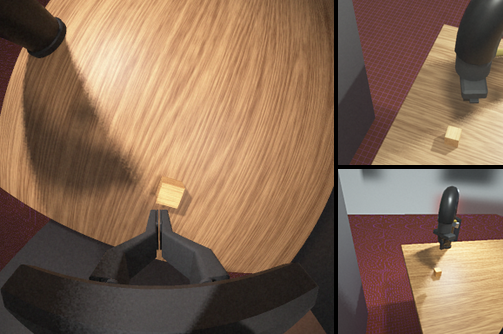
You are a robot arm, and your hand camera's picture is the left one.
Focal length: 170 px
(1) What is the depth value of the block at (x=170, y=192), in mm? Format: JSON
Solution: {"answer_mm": 242}
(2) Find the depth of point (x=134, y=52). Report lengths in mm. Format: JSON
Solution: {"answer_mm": 222}
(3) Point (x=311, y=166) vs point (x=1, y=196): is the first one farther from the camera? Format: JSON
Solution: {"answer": false}
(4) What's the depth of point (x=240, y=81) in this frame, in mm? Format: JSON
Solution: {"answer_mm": 243}
